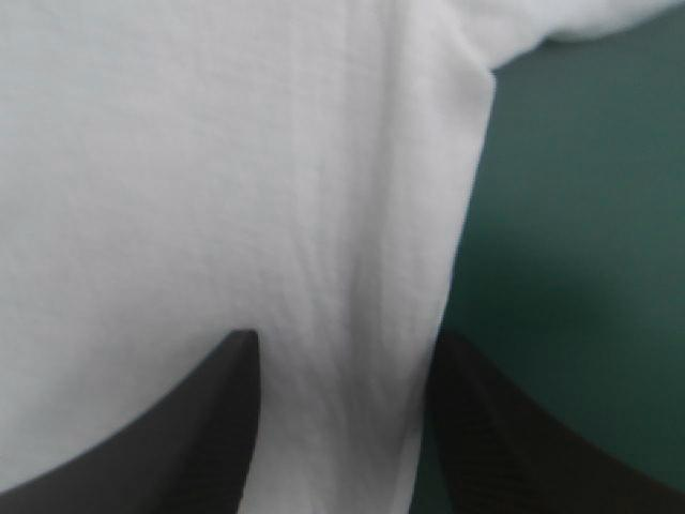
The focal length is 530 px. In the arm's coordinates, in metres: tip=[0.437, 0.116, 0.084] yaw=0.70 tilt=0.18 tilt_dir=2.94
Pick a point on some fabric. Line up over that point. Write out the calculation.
Fabric: at (222, 166)
Spot straight below the gripper: (347, 369)
Error right in the picture: about -0.028 m
Error up in the picture: about 0.046 m
Picture right, in the arm's axes = (cos(yaw), sin(yaw)) = (cos(0.70), sin(0.70)) = (0.765, 0.644)
Picture up, in the arm's axes = (-sin(yaw), cos(yaw)) = (-0.644, 0.765)
Move = error right * picture right + error up * picture up = -0.028 * (0.765, 0.644) + 0.046 * (-0.644, 0.765) = (-0.051, 0.017) m
Target = tip + move = (0.437, 0.116) + (-0.051, 0.017) = (0.386, 0.133) m
Distance to move = sqrt((-0.051)^2 + 0.017^2) = 0.054 m
Lined up already (within 0.02 m)? 0.054 >= 0.02, so no
